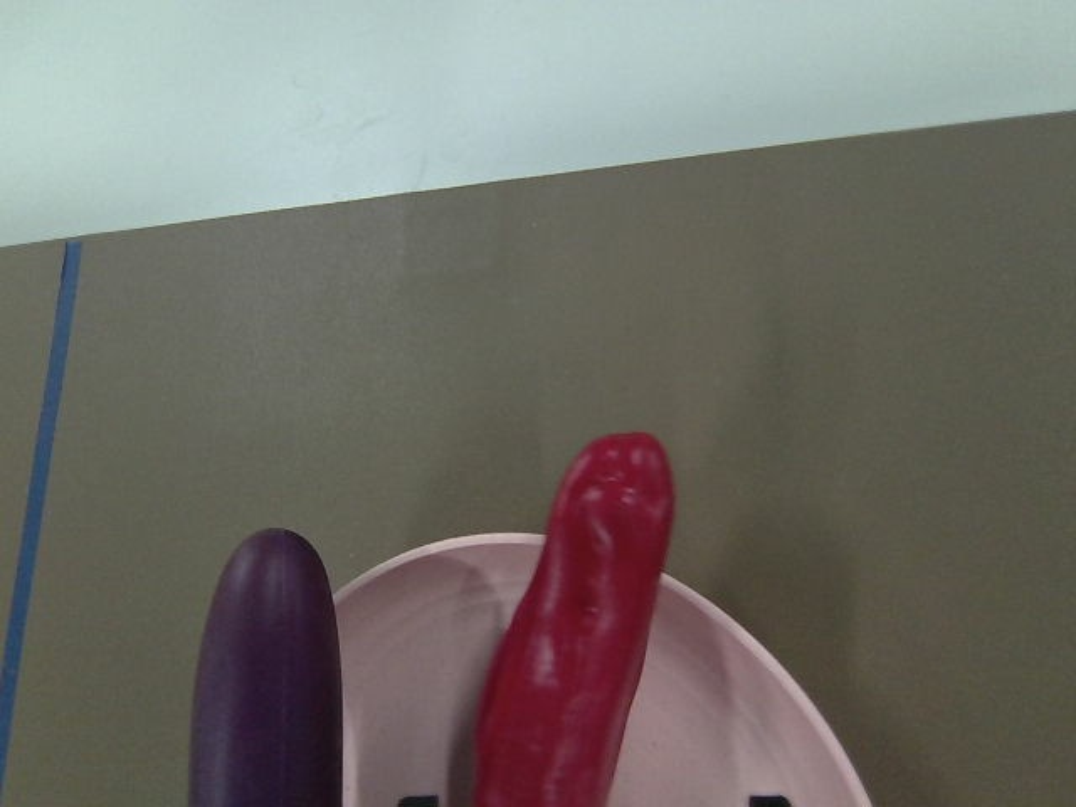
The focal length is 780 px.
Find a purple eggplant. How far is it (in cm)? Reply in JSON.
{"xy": [264, 673], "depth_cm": 20.0}
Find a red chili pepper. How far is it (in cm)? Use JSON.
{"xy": [580, 638], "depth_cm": 20.7}
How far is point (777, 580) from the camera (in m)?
0.231
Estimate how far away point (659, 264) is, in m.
0.261
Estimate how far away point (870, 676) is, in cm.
21.8
